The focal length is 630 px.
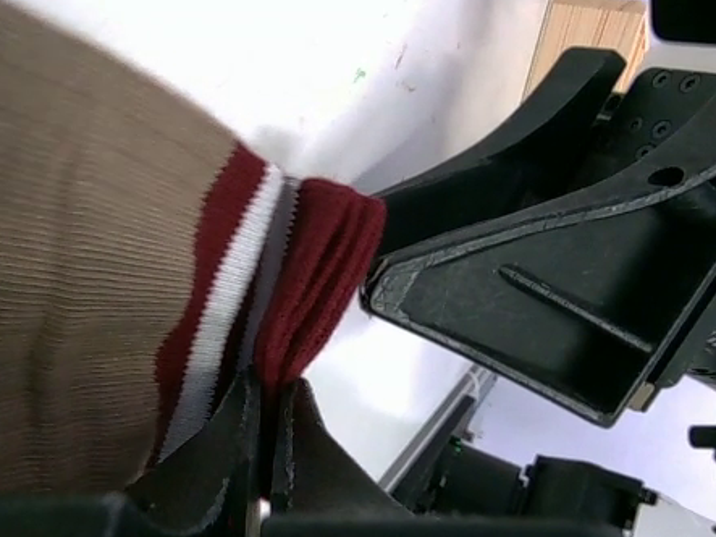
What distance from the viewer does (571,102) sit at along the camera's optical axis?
0.683 ft

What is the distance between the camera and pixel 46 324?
0.292 ft

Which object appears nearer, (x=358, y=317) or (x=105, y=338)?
(x=105, y=338)

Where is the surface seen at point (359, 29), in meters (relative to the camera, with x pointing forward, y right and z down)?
(0.179, 0.000, -0.065)

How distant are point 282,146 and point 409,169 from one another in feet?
0.34

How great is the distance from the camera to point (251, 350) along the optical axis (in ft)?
0.47

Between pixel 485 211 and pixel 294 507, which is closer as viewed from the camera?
pixel 294 507

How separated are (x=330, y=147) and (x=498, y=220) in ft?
0.17

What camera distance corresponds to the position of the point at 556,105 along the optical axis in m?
0.21

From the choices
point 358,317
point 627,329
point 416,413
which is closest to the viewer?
point 627,329

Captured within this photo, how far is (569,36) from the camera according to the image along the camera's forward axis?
1.318 ft

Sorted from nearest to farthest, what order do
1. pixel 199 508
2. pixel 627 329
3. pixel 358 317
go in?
1. pixel 199 508
2. pixel 627 329
3. pixel 358 317

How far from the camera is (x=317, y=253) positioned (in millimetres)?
140

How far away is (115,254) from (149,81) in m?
0.03

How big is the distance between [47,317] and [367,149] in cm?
13.7

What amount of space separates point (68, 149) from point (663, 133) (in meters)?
0.18

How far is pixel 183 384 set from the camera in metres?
0.13

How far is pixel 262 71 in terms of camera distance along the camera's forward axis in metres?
0.14

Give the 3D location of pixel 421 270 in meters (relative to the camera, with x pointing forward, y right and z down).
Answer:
(0.152, 0.015, 0.001)

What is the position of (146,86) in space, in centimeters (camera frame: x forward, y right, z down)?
(10.7, -3.6, -3.1)

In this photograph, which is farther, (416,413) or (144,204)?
(416,413)

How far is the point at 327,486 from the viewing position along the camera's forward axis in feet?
0.27

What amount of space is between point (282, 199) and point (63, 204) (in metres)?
0.06
